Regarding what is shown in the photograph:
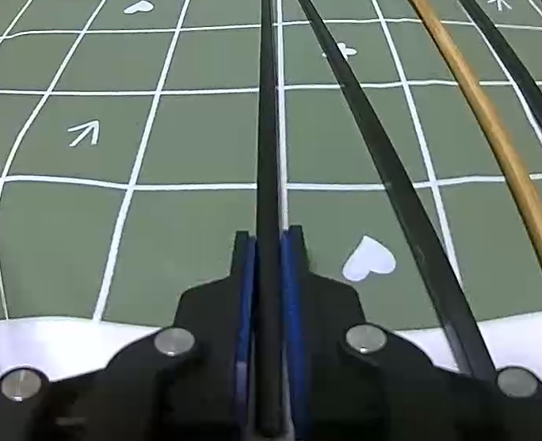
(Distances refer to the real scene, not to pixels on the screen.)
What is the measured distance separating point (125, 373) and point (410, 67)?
163 mm

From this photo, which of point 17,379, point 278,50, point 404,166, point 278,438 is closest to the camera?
point 17,379

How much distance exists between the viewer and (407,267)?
0.132 m

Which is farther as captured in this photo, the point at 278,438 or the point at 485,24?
the point at 485,24

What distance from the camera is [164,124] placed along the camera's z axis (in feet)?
0.560

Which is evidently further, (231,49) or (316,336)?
(231,49)

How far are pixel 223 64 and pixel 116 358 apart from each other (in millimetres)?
145

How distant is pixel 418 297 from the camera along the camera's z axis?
0.126 metres

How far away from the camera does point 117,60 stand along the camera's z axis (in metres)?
0.198

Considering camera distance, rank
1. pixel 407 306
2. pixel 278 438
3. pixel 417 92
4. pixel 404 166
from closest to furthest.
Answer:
pixel 278 438, pixel 407 306, pixel 404 166, pixel 417 92

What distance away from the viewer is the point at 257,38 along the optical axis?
0.205 meters

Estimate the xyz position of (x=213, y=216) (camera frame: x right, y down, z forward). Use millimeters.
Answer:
(-17, -1, 145)

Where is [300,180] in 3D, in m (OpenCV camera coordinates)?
(0.009, -0.012, 0.153)

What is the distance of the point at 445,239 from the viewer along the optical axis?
0.450 feet

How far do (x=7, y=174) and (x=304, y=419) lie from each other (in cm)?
13.5

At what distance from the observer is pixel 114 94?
182mm

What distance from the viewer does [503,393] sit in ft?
0.226

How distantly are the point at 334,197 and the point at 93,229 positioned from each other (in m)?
0.074

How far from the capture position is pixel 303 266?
0.350 ft

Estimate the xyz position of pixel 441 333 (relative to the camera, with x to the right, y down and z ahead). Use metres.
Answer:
(0.044, 0.030, 0.119)

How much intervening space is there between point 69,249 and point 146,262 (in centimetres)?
2.5

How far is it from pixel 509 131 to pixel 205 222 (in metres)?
0.113

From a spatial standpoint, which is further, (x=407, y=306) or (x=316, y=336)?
(x=407, y=306)
